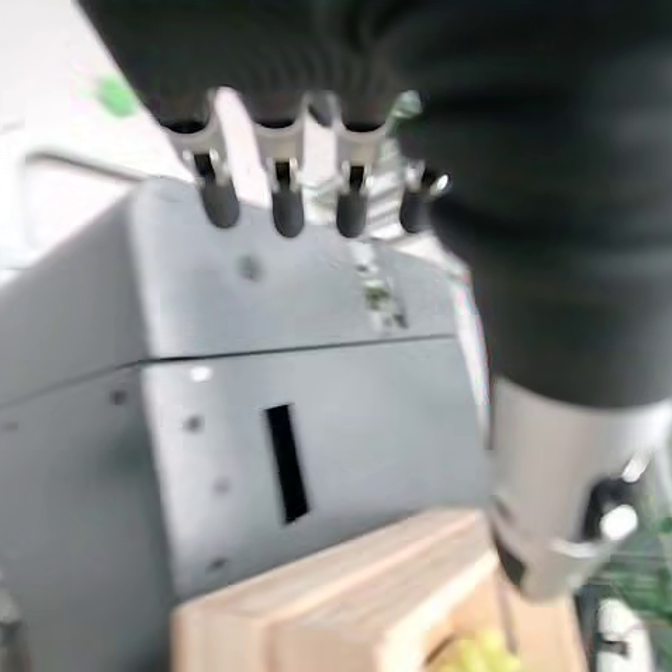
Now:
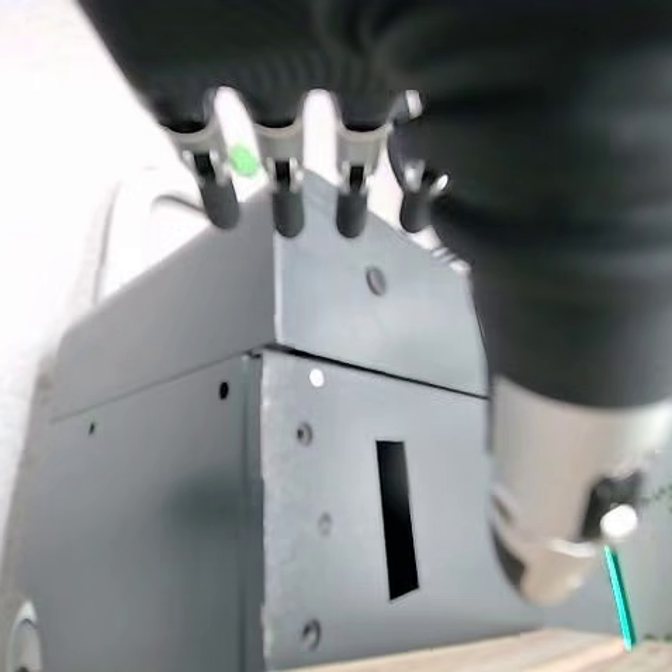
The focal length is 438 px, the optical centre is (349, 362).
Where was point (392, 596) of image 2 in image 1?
[286, 522]
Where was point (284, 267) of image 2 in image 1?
[152, 283]
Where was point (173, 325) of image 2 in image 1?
[63, 331]
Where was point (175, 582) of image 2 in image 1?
[108, 549]
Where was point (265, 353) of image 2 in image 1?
[144, 366]
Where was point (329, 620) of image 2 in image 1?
[230, 555]
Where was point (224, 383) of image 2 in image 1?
[115, 392]
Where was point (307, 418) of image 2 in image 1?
[195, 411]
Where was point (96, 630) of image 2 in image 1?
[54, 590]
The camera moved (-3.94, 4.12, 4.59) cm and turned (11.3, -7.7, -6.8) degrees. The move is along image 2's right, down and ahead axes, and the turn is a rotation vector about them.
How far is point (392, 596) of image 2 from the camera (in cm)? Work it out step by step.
Same point in image 1: (286, 522)
Lens distortion: small
Corrected for the turn = (286, 522) rotated by (-11.3, 7.7, 6.8) degrees = (317, 620)
Disparity in x = 317 - 392 = -75 px
Pixels from centre = 317 - 349 = -32 px
Depth = (focal length × move right - pixels from centre × move ahead) / disparity = (438 × (-3.94) - (-32) × 4.59) / (-75) = (-1725.72 - (-146.88)) / (-75) = -1578.84 / (-75) = 21.1 cm
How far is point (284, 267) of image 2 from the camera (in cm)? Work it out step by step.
Same point in image 1: (152, 283)
Lens distortion: small
Corrected for the turn = (152, 283) rotated by (-11.3, 7.7, 6.8) degrees = (227, 354)
Disparity in y = 354 - 267 = 87 px
Pixels from centre = 354 - 362 = -8 px
Depth = (focal length × move down - pixels from centre × move ahead) / disparity = (438 × 4.12 - (-8) × 4.59) / 87 = (1804.56 - (-36.72)) / 87 = 1841.28 / 87 = 21.2 cm
